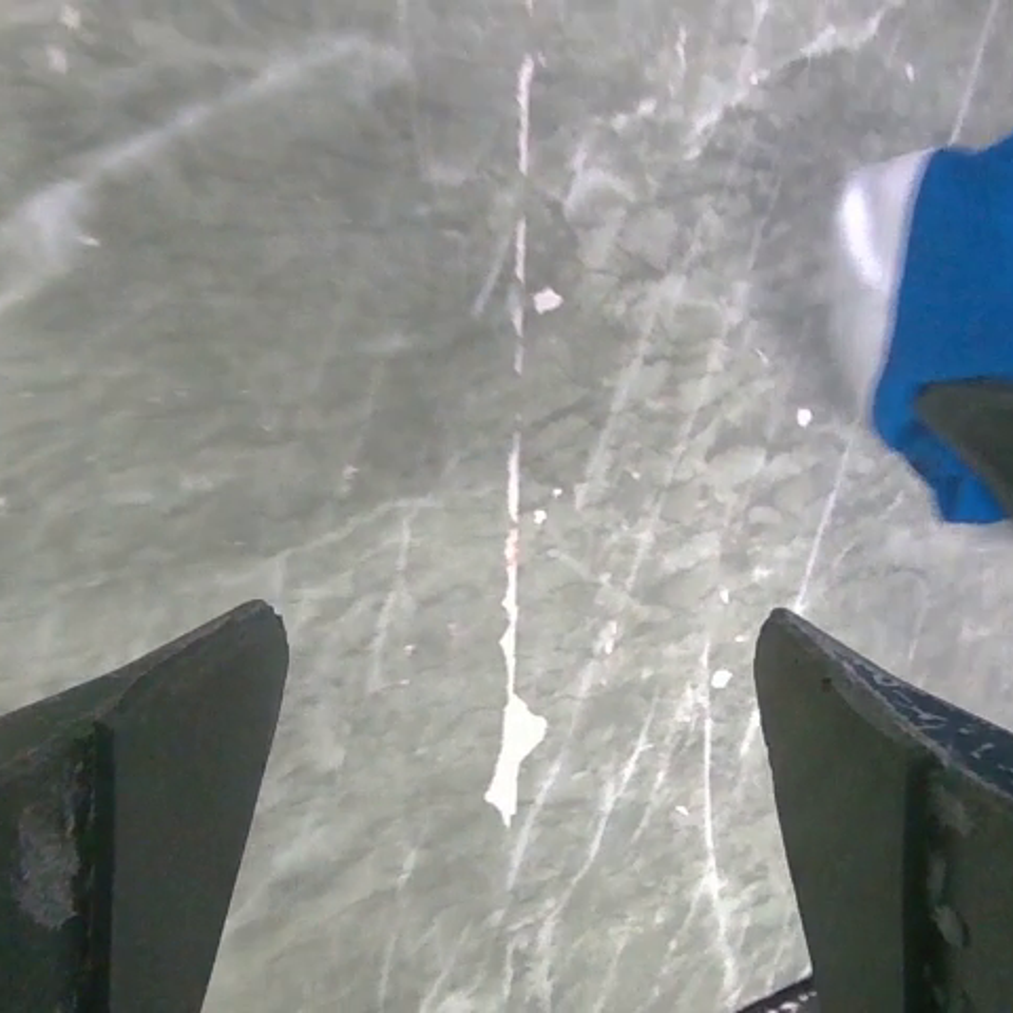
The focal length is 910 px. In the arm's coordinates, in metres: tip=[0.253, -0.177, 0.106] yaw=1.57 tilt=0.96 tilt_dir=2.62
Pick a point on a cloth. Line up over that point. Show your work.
Cloth: pixel (973, 285)
Going straight down, the gripper lands at: (313, 550)
Error right in the image ~ 0.127 m
Error up in the image ~ 0.065 m
Image right, in the arm's axes = (cos(yaw), sin(yaw)) = (cos(1.57), sin(1.57)) = (0.001, 1.000)
Image up, in the arm's axes = (-sin(yaw), cos(yaw)) = (-1.000, 0.001)
Move = error right * image right + error up * image up = 0.127 * (0.001, 1.000) + 0.065 * (-1.000, 0.001) = (-0.065, 0.127) m
Target = tip + move = (0.253, -0.177) + (-0.065, 0.127) = (0.188, -0.050) m
Length of the move = sqrt((-0.065)**2 + 0.127**2) = 0.143 m
Lined up before the move (within 0.02 m)? 0.143 >= 0.02, so no
